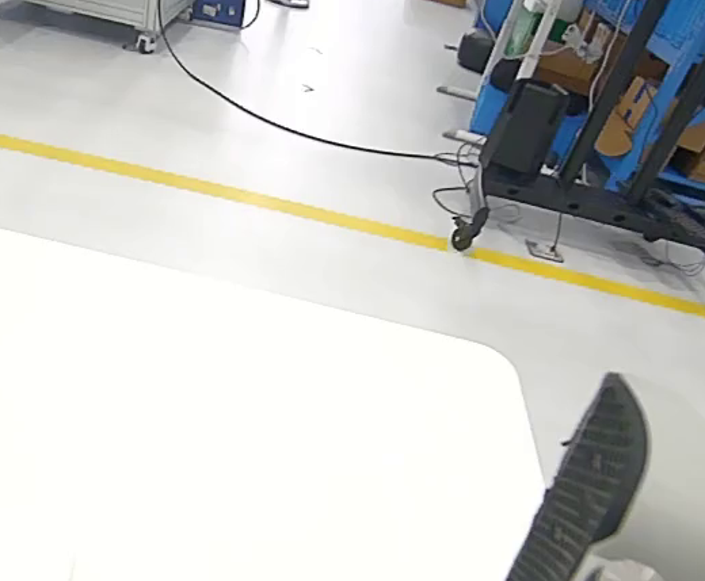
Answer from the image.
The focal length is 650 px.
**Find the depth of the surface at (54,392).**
36.7 cm

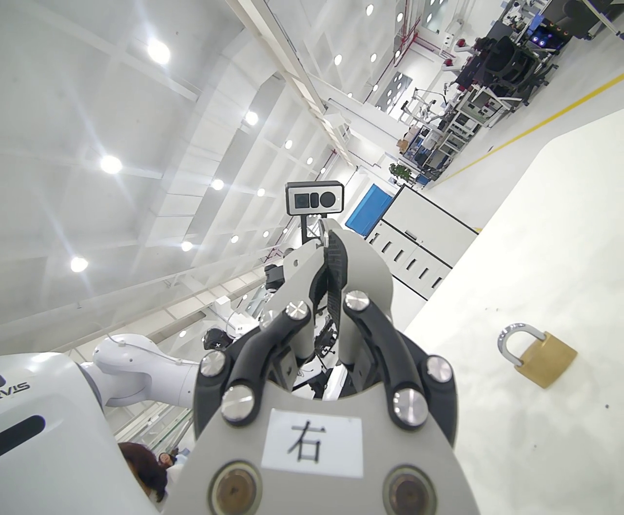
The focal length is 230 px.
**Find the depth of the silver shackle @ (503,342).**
20.2 cm

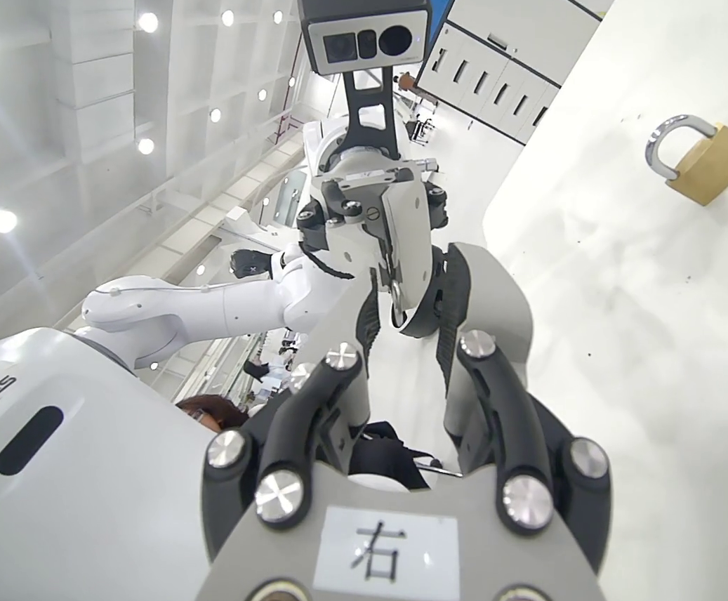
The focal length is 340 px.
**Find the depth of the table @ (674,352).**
18.8 cm

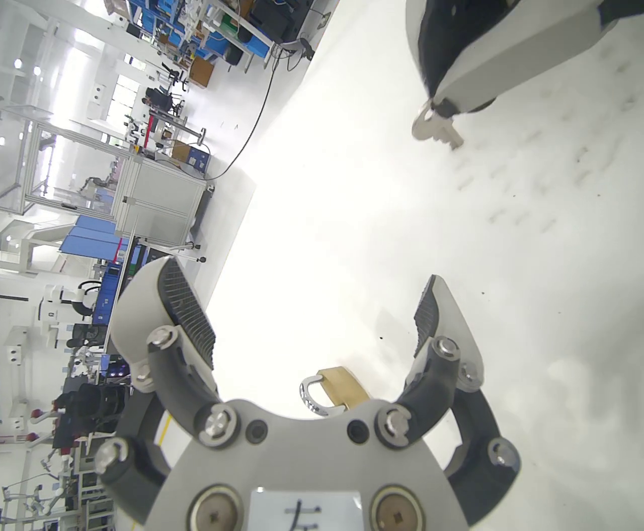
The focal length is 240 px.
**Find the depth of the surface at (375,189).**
24.9 cm

